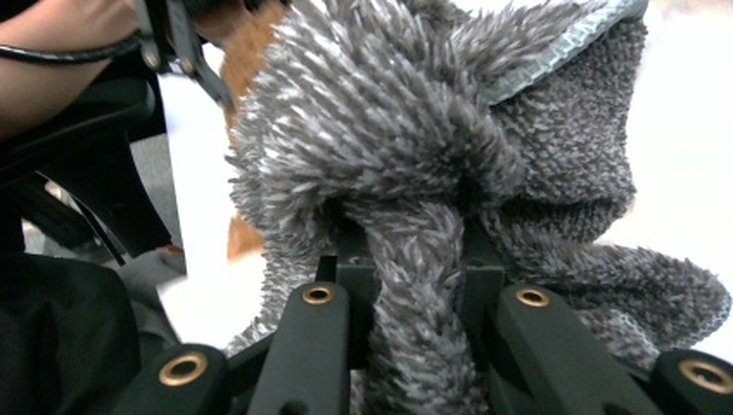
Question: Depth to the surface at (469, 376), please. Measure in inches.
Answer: ~2.8 inches.

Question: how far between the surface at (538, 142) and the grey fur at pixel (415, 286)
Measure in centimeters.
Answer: ~4.9 centimeters.

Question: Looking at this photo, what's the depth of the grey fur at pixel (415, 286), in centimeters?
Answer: ~7.3 centimeters.

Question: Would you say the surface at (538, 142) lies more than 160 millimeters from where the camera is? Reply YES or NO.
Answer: NO.

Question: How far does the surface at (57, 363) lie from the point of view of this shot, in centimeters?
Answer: ~27.7 centimeters.

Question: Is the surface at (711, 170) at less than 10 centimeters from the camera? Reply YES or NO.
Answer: NO.

